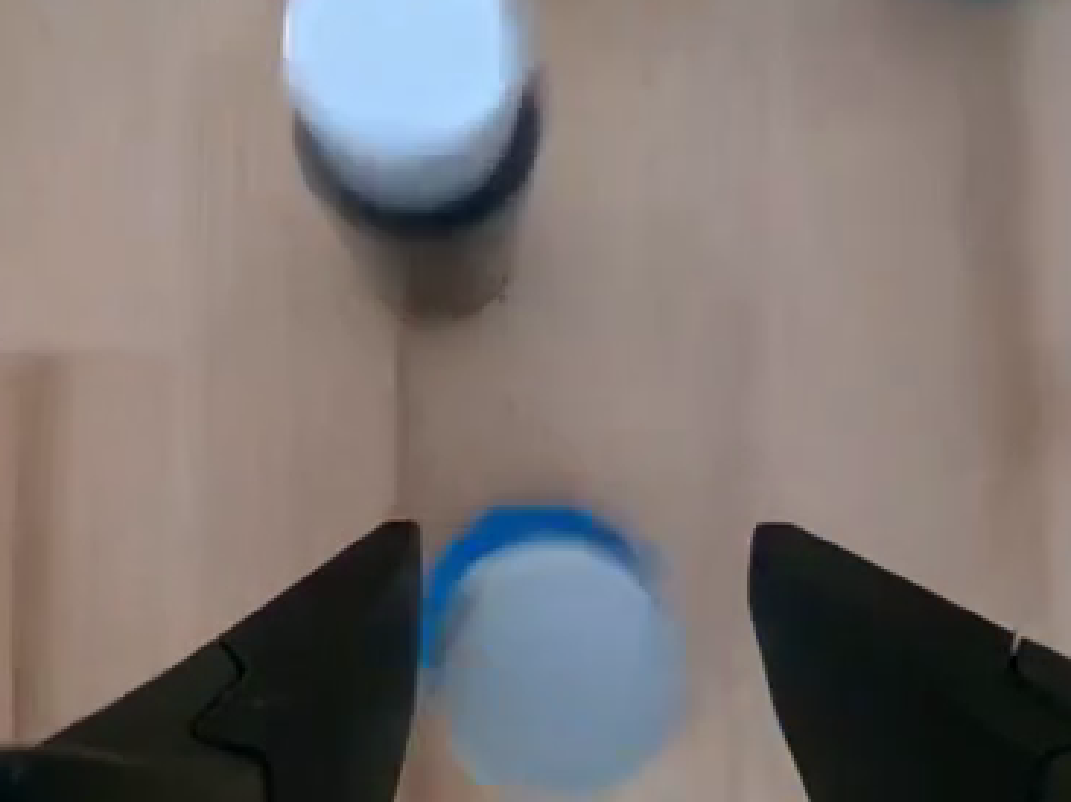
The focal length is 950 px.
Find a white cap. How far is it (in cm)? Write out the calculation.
Location: (404, 7)
Edge pixels: (284, 62), (529, 62)
Size in pixels = 529 - 284 = 245 px
Physical size ≈ 2.7 cm
Distance from the camera = focal length · physical size / size in pixels = 950 · 2.7 / 245 = 10.5 cm
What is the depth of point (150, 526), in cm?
19.4
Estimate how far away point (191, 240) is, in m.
0.198
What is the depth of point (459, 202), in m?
0.123
